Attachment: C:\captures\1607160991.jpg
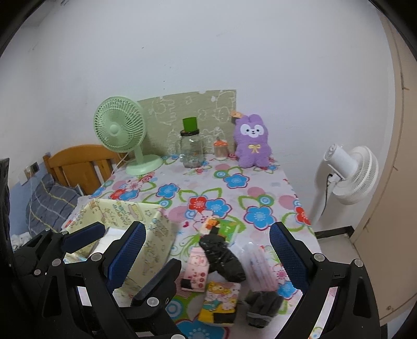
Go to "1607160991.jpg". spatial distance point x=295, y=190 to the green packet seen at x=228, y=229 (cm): 65.3
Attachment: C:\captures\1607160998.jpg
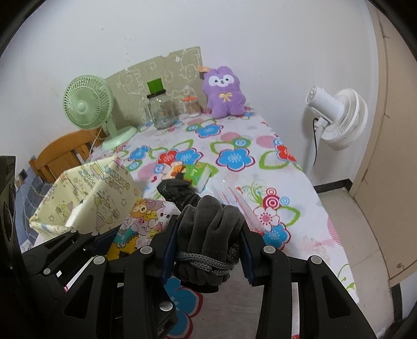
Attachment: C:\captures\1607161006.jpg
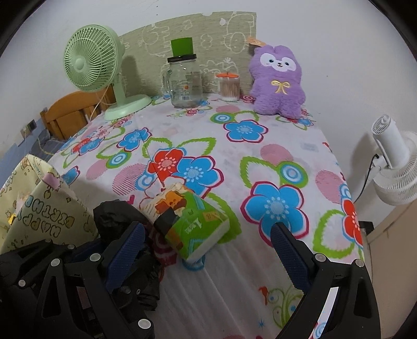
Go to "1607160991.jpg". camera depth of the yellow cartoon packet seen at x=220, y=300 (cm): 18.8
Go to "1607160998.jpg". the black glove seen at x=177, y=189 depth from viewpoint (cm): 23.3
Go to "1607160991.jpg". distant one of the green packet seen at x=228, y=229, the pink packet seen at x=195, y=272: green packet
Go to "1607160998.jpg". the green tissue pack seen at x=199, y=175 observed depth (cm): 27.5
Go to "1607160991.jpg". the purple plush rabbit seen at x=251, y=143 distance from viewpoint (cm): 56.2
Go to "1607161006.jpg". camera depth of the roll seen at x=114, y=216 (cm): 11.7
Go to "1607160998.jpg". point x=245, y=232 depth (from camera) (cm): 9.3
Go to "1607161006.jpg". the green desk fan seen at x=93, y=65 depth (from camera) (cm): 25.0
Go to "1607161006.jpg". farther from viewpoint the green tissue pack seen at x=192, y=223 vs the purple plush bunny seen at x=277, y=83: purple plush bunny
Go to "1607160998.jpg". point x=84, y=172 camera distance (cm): 26.0
